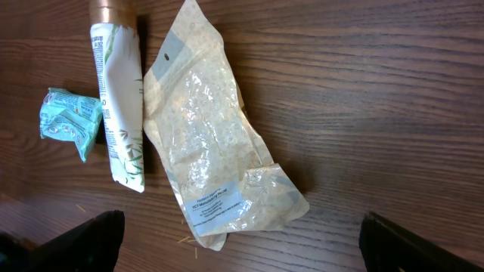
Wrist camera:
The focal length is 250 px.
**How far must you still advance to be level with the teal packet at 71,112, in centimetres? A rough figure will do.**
23 centimetres

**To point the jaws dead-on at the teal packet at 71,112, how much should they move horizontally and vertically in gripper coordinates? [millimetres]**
226 millimetres left; 36 millimetres down

